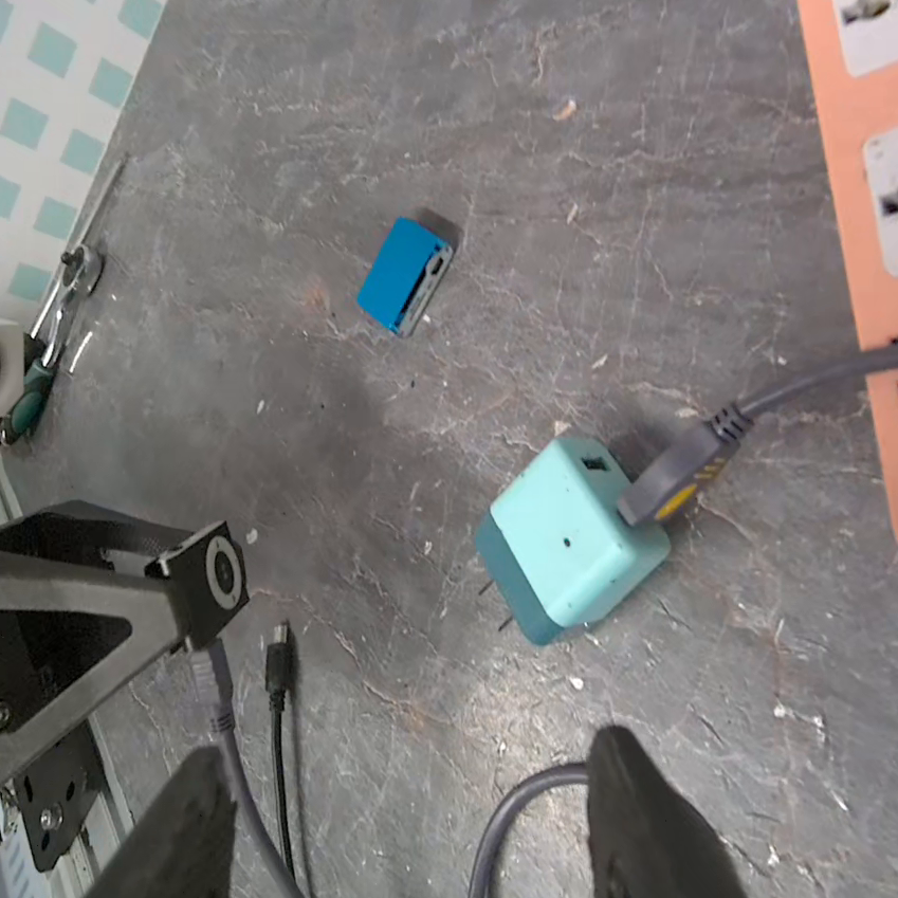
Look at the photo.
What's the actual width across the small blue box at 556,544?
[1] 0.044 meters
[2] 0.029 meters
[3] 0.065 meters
1
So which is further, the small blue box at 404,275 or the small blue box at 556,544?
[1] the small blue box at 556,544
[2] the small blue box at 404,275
2
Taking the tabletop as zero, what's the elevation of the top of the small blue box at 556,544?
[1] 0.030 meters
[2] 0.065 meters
1
